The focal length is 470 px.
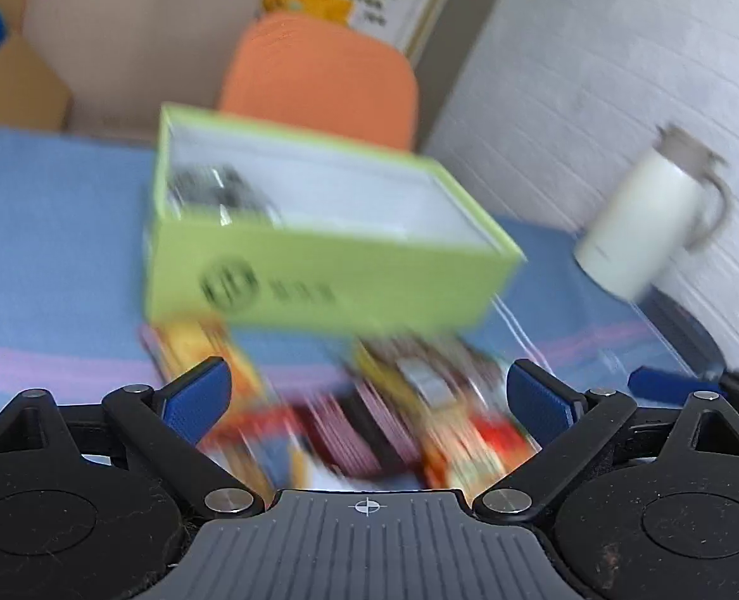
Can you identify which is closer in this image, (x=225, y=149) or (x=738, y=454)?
(x=738, y=454)

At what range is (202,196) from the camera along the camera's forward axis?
1.048 feet

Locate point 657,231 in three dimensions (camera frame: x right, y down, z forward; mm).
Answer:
(404, -88, 570)

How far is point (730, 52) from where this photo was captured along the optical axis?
0.516 meters

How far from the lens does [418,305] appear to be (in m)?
0.371

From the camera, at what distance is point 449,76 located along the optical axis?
1145 millimetres

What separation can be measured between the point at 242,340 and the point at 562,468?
0.268 meters

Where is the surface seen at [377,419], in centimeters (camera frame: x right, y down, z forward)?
(0.4, 7.1, 27.7)

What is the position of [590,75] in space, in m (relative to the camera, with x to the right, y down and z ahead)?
(0.440, -0.436, 0.784)

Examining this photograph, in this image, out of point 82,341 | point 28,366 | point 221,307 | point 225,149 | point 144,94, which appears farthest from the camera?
point 144,94

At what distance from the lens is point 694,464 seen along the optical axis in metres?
0.063

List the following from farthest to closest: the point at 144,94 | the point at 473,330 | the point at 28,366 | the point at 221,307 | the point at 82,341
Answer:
the point at 144,94, the point at 473,330, the point at 221,307, the point at 82,341, the point at 28,366

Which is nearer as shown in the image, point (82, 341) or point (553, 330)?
point (82, 341)

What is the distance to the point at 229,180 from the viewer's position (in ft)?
1.107

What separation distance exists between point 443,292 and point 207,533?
325 mm

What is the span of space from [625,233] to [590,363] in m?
0.244

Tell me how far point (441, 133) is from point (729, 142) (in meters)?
0.790

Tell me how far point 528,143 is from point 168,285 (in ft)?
2.865

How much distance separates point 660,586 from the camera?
4.3 cm

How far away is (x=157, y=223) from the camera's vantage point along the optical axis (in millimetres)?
242

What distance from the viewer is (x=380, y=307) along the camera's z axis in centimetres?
35.5

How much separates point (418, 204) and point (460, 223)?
7.2 centimetres

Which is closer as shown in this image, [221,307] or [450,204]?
[221,307]
